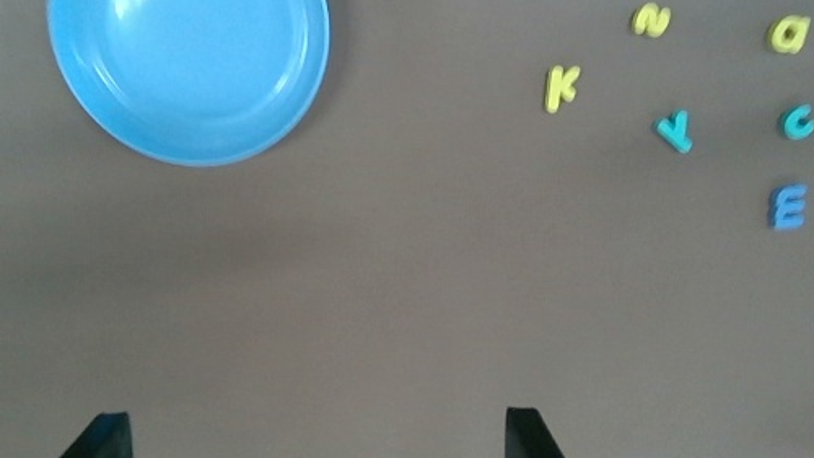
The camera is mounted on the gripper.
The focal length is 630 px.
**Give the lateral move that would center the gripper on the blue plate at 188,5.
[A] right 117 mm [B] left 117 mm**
B

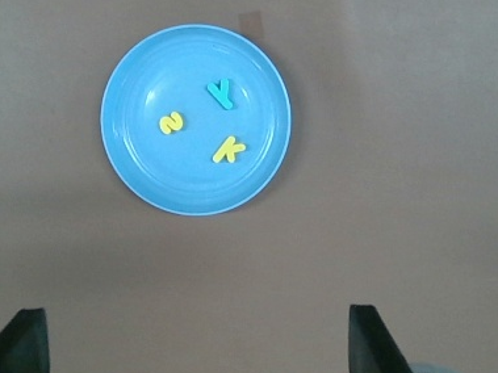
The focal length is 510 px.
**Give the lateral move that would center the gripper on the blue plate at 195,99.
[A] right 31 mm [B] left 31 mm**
B

